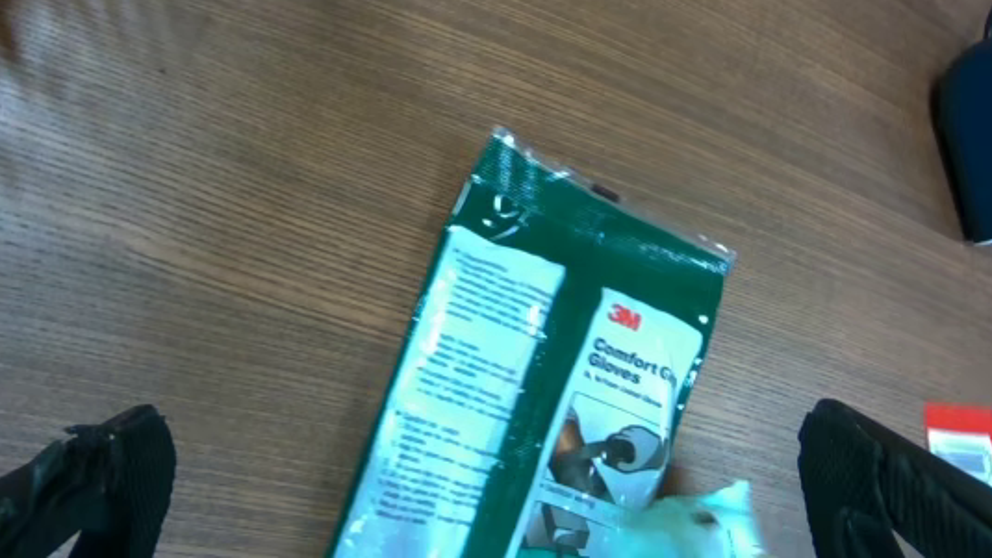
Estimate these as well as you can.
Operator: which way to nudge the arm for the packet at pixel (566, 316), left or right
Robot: right
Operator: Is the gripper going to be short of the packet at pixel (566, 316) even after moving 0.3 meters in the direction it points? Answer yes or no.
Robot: no
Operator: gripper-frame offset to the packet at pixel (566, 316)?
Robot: 0.034 meters right / 0.075 meters down / 0.142 meters forward
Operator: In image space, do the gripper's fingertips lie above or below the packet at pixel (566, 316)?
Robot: below
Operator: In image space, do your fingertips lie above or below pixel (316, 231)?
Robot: below
